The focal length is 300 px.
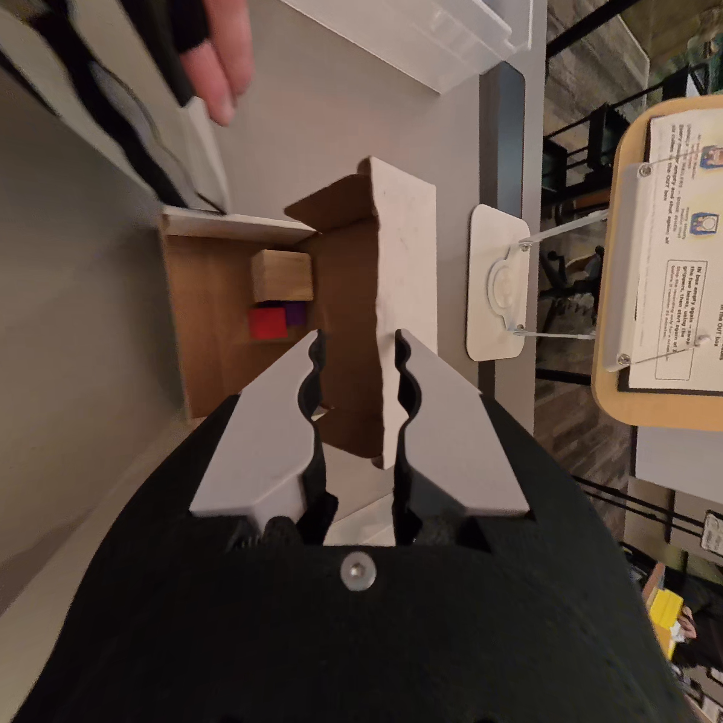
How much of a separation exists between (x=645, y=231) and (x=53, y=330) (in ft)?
1.713

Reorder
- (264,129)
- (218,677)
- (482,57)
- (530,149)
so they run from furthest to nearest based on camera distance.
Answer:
(530,149), (482,57), (264,129), (218,677)

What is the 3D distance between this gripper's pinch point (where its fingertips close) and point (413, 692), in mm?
128

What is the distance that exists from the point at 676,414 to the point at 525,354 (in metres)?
0.234

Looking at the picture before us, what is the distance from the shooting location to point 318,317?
26.1cm

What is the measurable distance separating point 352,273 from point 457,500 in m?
0.189

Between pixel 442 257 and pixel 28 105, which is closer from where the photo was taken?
pixel 28 105

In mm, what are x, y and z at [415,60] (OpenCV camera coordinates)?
(57, -318, 320)

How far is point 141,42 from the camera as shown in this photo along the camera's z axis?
118 mm

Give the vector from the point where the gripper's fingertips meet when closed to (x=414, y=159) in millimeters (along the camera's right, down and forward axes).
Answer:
(62, -223, 206)

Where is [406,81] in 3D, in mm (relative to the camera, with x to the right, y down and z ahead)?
(51, -315, 342)

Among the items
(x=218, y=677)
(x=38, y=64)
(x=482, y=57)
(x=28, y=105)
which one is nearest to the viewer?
(x=218, y=677)

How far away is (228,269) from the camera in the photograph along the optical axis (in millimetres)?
252

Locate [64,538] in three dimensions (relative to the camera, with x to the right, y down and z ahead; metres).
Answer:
(-0.205, 0.122, 0.209)

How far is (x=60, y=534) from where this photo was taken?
20.8 centimetres

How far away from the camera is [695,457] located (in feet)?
10.865

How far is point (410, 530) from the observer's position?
1.062ft

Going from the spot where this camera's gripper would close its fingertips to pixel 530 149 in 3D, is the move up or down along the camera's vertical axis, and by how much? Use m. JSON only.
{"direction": "up", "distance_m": 0.334}

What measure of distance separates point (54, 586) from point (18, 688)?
0.219 feet

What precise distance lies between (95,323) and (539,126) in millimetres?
680

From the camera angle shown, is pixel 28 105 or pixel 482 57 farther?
pixel 482 57

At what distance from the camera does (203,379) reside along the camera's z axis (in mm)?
250

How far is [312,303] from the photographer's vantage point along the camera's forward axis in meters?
0.262

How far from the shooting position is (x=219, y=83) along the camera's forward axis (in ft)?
0.499

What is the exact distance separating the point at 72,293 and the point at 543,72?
2.355ft

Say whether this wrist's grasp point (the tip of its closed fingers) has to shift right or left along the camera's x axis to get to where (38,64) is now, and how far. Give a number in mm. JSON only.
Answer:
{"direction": "left", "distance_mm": 141}

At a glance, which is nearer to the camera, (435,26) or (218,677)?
(218,677)
